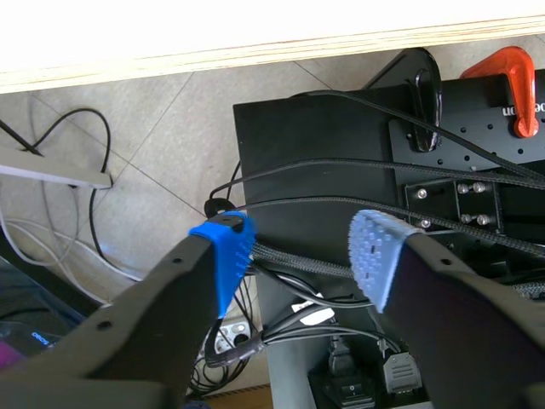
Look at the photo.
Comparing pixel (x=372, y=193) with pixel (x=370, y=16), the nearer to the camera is pixel (x=370, y=16).
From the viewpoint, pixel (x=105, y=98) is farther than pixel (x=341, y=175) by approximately 20.2 inches.
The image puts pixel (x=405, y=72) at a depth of 14.4 inches.
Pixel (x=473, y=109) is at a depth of 14.2 inches.
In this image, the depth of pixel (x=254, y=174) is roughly 13.3 inches.
